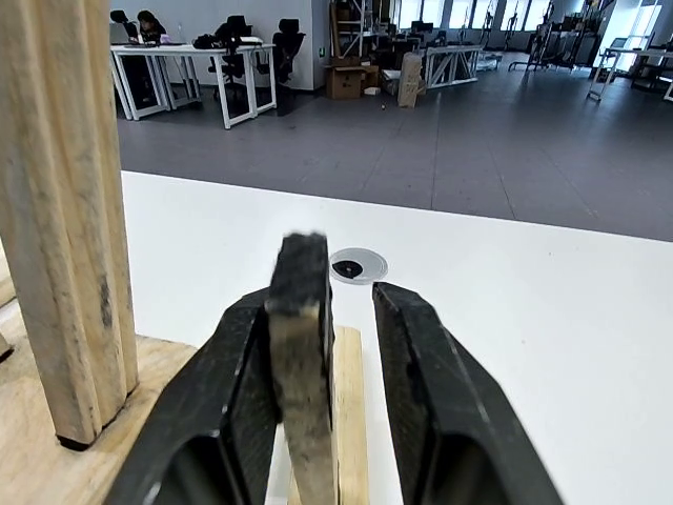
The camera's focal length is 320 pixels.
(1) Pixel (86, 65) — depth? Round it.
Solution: approximately 9 centimetres
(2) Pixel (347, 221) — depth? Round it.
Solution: approximately 37 centimetres
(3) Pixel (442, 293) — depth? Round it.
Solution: approximately 27 centimetres
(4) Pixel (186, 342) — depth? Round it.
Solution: approximately 23 centimetres
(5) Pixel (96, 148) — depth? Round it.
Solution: approximately 11 centimetres
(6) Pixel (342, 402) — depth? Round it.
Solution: approximately 17 centimetres
